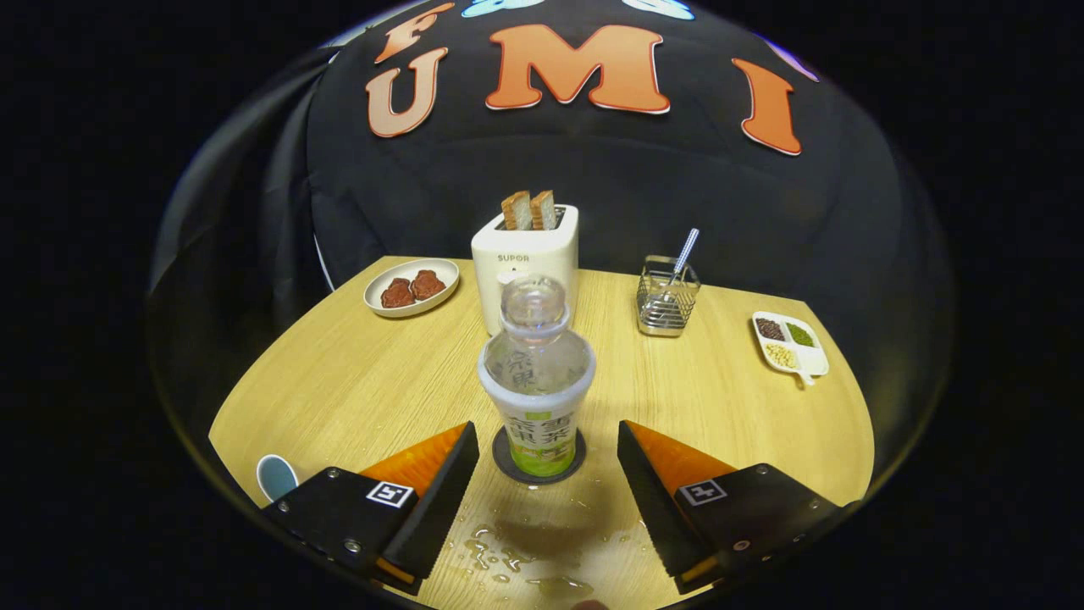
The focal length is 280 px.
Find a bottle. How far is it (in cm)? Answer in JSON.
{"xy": [537, 381], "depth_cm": 12.1}
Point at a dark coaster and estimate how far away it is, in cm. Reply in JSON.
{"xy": [506, 462], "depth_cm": 22.5}
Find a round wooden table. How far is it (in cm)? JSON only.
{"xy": [356, 381], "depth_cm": 31.7}
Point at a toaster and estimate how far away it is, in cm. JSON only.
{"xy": [525, 263], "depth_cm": 28.6}
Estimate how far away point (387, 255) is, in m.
0.748
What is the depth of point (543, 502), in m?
0.199
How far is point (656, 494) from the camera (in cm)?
7.6
